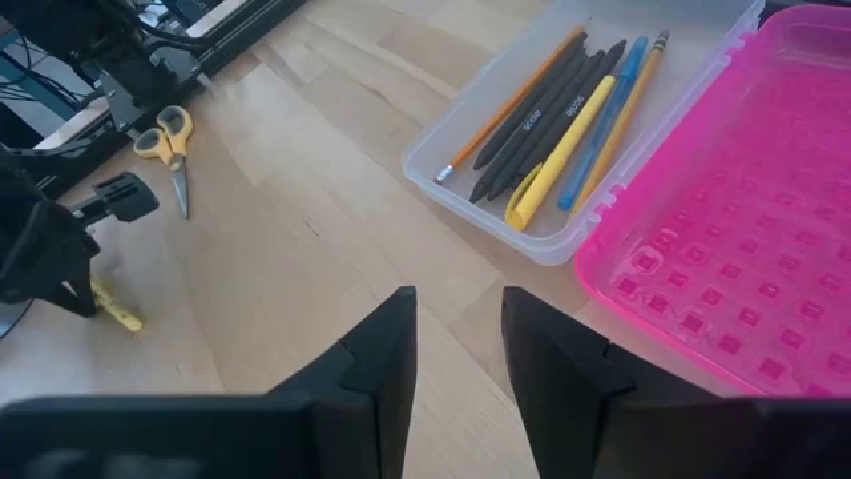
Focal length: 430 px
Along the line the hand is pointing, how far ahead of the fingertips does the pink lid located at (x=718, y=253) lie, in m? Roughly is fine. 0.11 m.
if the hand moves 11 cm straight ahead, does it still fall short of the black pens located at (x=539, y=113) Yes.
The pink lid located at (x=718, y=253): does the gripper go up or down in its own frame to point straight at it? Down.
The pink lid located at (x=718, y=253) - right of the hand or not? Yes.
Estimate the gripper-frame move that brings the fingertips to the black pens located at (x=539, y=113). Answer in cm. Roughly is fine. 7 cm right, then 3 cm up, then 22 cm forward.
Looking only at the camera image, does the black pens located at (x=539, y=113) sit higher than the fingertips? Yes.
